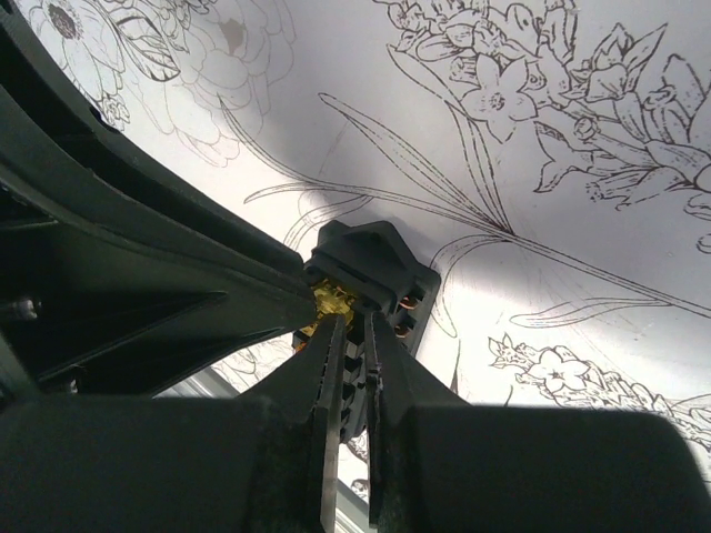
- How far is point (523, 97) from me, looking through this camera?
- about 11.9 centimeters
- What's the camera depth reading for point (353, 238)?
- about 16.6 centimeters
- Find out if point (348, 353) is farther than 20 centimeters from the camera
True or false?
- false
